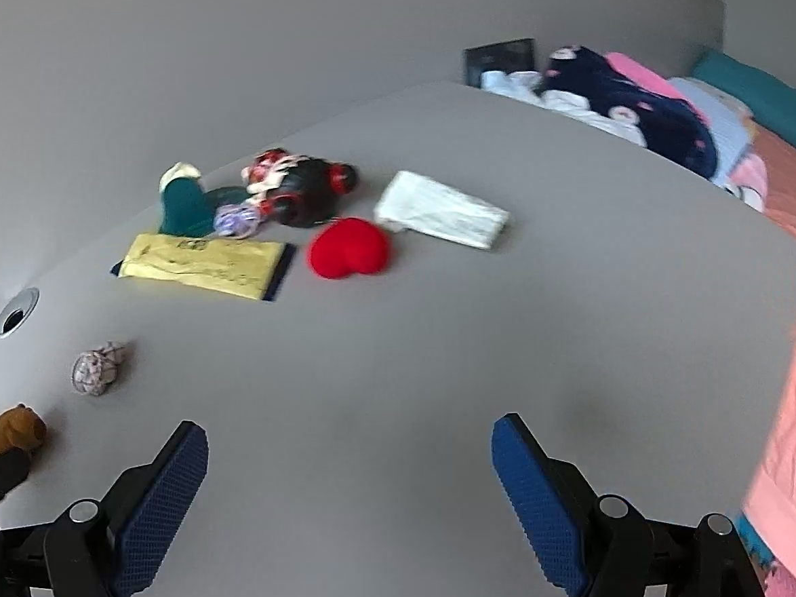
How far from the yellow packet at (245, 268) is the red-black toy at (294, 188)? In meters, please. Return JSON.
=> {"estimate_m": 0.061}
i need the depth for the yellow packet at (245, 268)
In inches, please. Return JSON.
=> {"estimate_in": 10.5}
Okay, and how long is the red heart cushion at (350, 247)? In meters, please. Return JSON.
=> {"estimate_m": 0.048}
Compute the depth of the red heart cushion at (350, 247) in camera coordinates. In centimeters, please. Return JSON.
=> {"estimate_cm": 24.2}
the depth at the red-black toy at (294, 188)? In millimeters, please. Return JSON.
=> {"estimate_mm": 264}
